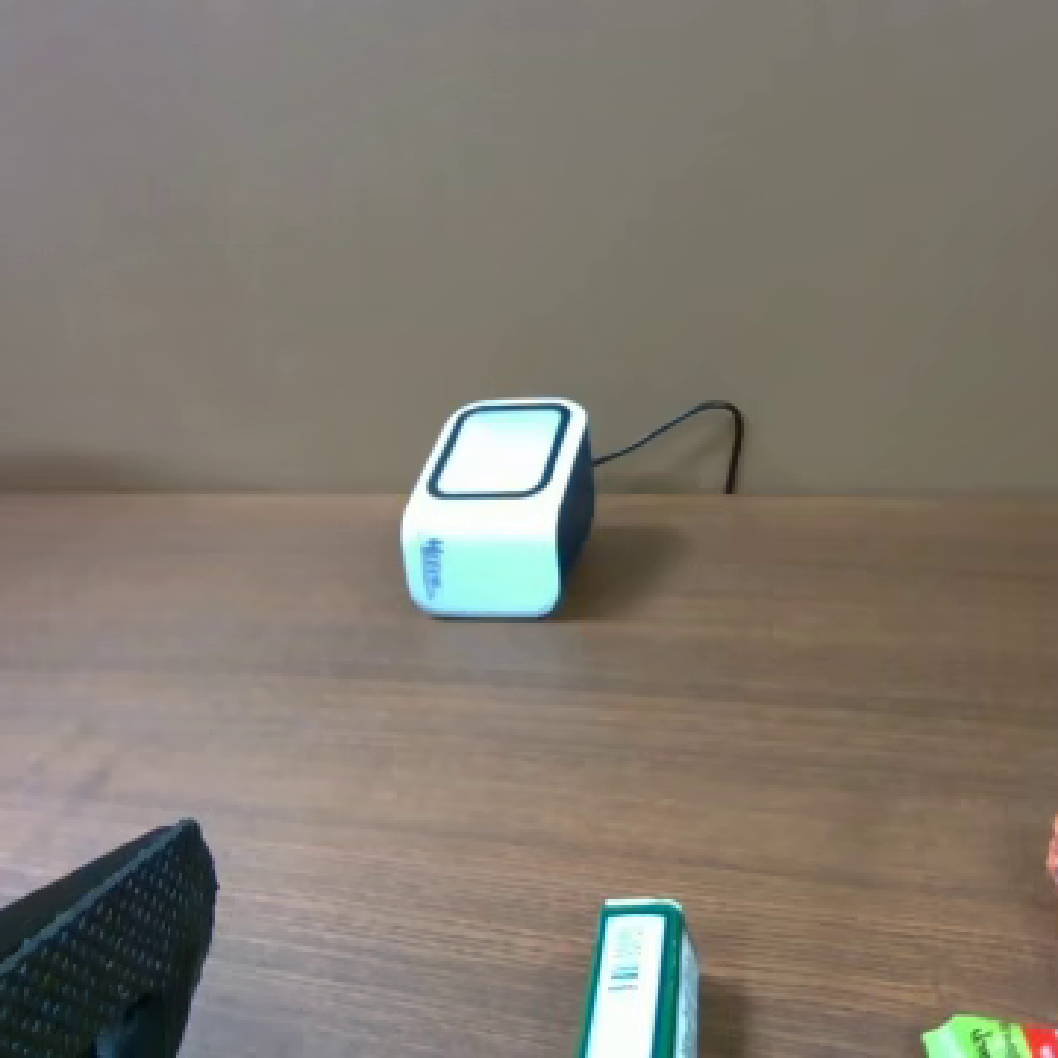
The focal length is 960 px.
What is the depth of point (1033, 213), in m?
0.532
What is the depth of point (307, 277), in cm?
64.9
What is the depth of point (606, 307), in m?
0.613
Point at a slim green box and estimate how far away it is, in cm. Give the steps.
Pixel: (642, 980)
Opposite edges: (592, 978), (697, 978)
Size in the image = 697 - 592 = 105 px
Actual size ≈ 3.0 cm
Distance from the camera = focal length · actual size / size in the image = 960 · 3.0 / 105 = 27.4 cm
